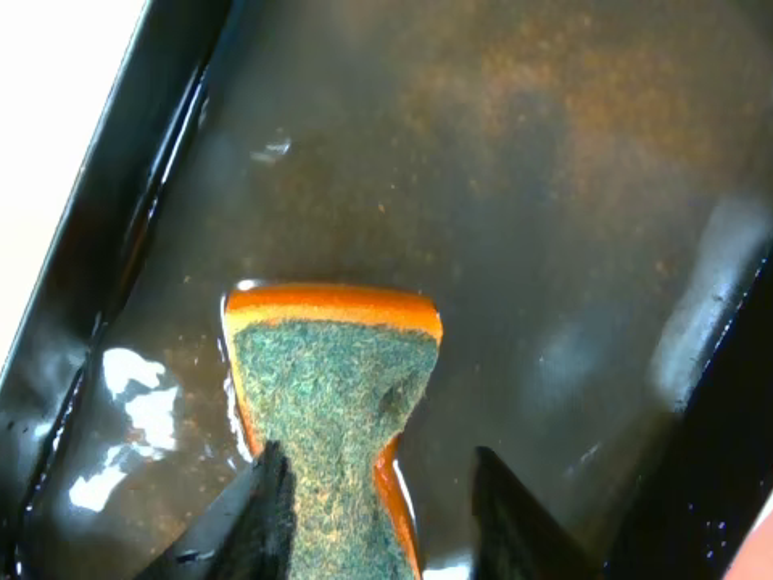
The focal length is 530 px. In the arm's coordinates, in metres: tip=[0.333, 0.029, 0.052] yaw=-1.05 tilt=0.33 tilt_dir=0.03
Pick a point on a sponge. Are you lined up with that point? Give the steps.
Sponge: pixel (334, 345)
Where the gripper would land: (355, 411)
Gap right in the image ≈ -0.005 m
Gap up in the image ≈ 0.016 m
Image right, in the arm's axes = (cos(yaw), sin(yaw)) = (cos(-1.05), sin(-1.05)) = (0.498, -0.867)
Image up, in the arm's axes = (-sin(yaw), cos(yaw)) = (0.867, 0.498)
Move = gap right × image right + gap up × image up = -0.005 × (0.498, -0.867) + 0.016 × (0.867, 0.498) = (0.011, 0.012) m
Goal = tip + move = (0.333, 0.029) + (0.011, 0.012) = (0.344, 0.041) m
Length of the move = √(0.011² + 0.012²) = 0.016 m
Lined up (within 0.02 m)? 0.016 < 0.02, so yes
